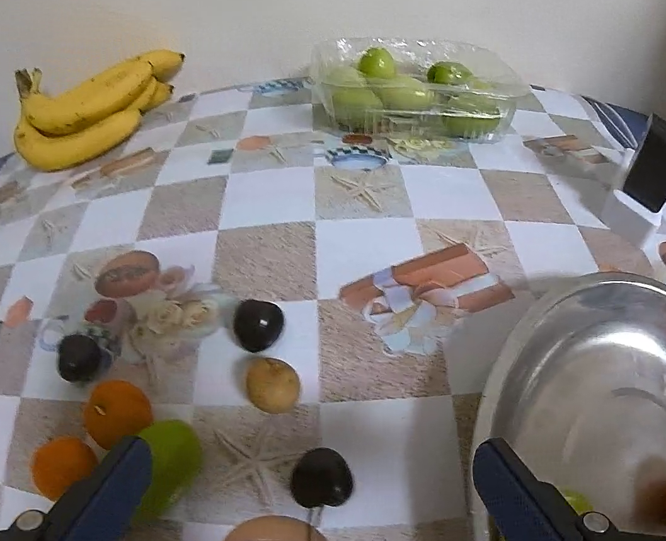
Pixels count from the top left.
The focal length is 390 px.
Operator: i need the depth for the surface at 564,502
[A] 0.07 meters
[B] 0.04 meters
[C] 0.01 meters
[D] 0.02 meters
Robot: [A]
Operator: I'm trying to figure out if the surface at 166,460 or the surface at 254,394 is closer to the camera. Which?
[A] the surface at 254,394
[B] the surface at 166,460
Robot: [B]
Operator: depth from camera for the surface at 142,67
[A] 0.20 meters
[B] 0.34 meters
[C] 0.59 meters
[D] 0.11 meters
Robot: [B]
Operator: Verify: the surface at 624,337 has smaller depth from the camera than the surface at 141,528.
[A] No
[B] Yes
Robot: [A]
